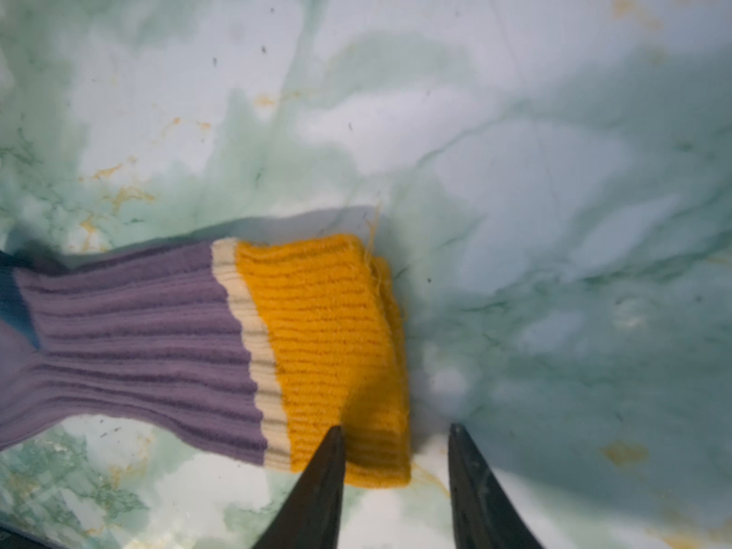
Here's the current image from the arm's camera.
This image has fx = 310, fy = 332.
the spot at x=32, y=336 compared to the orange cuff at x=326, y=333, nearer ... orange cuff at x=326, y=333
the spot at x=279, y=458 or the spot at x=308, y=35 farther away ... spot at x=279, y=458
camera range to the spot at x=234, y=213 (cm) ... 10.6
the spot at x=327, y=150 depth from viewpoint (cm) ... 8.5
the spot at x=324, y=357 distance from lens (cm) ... 9.6
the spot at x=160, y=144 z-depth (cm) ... 11.1
